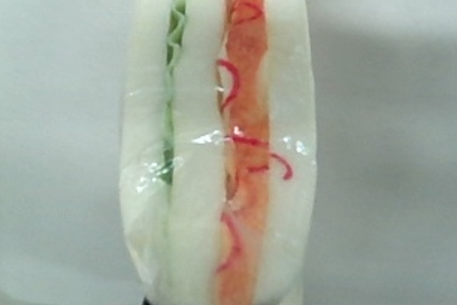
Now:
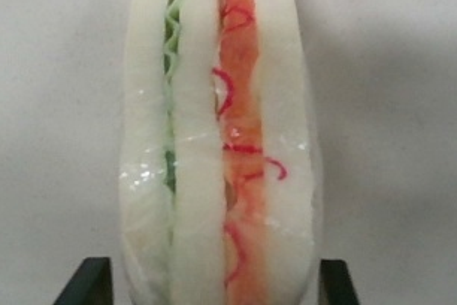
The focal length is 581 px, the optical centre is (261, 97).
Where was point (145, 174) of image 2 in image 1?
moved
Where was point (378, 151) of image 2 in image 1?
[439, 131]
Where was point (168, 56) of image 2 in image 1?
moved
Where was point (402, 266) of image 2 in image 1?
out of view
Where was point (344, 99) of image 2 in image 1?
[408, 89]
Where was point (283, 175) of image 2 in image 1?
moved
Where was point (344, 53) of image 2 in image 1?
[406, 51]
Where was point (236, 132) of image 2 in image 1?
moved
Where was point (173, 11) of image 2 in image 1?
moved
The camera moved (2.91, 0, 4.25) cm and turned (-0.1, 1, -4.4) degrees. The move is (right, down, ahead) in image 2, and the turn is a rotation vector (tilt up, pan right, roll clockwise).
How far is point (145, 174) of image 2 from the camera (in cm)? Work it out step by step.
In image 1: it moved, so can't triangulate
Depth by eye ≈ 13.6 cm
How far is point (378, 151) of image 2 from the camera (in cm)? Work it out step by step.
In image 1: (439, 131)
Lens distortion: small
Corrected for the turn = (439, 131) rotated by (0.1, -1, 4.4) degrees = (425, 143)
Shift in x = 425 - 378 = 47 px
Pixels from centre = 425 - 261 = 164 px
Depth = (focal length · move right - pixels from centre · move ahead) / shift = (581 · 2.91 - 164 · 4.25) / 47 = (1690.71 - 697) / 47 = 993.71 / 47 = 21.1 cm
